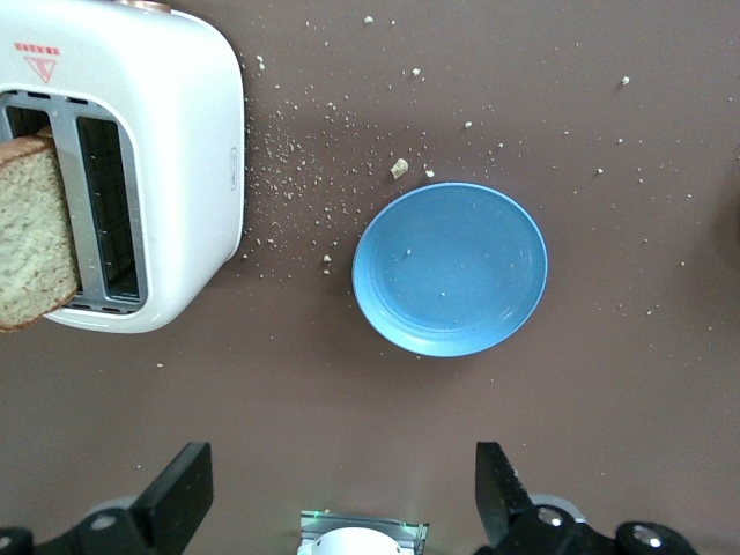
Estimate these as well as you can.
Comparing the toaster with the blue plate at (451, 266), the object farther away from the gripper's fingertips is the blue plate.
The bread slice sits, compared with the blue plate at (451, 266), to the left in the photo.
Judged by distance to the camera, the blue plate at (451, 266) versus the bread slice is farther.
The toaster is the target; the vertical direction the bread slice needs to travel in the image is up.
